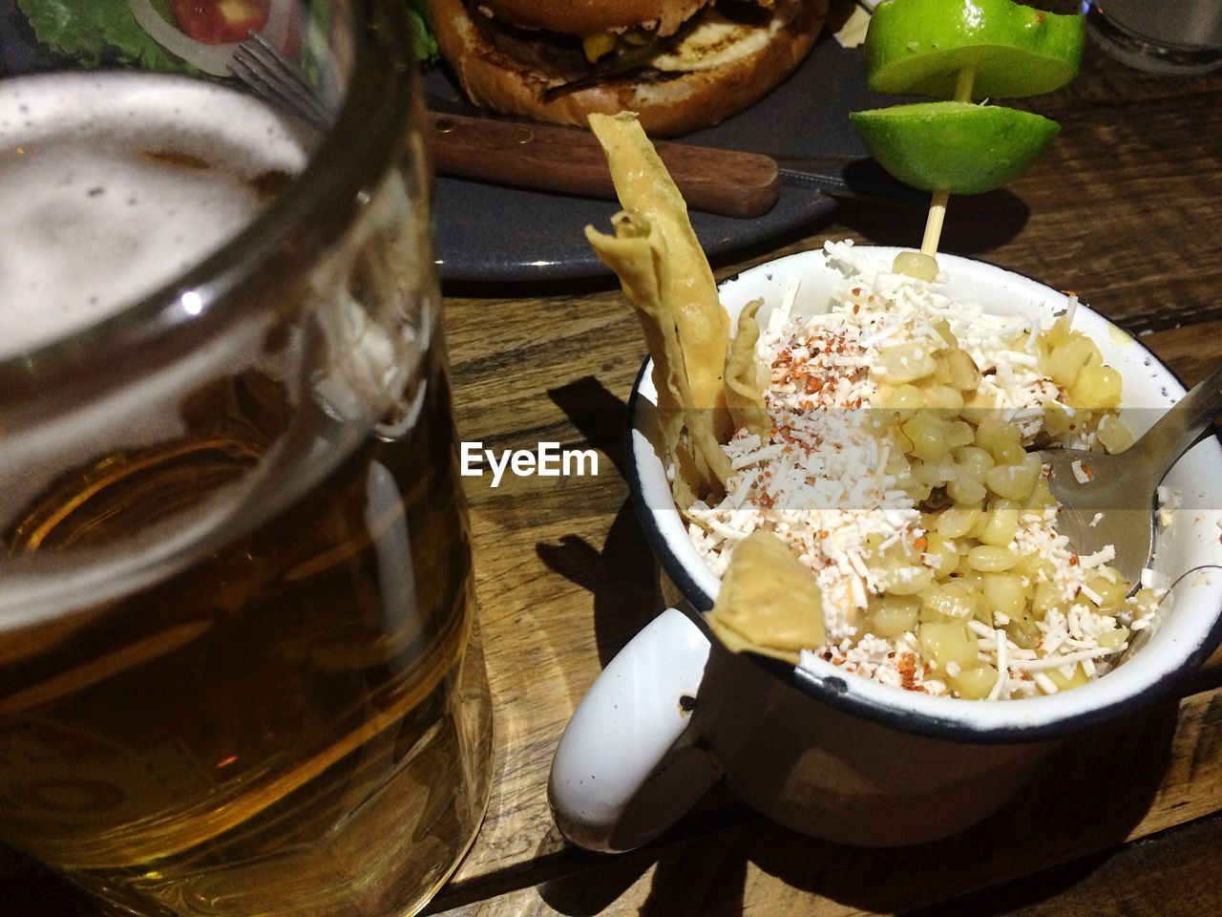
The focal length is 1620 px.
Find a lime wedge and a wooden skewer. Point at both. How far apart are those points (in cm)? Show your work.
Lime wedge: pixel (955, 143), depth ≈ 36.2 cm
Wooden skewer: pixel (945, 196), depth ≈ 36.5 cm
Gap across the image ≈ 1.1 cm
Depth gap = 36.5 - 36.2 = 0.3 cm
Straight-line distance = sqrt(gap across the image^2 + depth gap^2) = sqrt(1.1^2 + 0.3^2) = 1.1 cm
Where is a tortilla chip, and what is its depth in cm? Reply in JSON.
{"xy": [682, 260], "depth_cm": 29.7}
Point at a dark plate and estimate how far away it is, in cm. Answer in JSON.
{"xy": [561, 222], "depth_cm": 41.3}
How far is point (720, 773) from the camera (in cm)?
30.3
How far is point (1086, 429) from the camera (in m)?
0.31
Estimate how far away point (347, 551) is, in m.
0.24
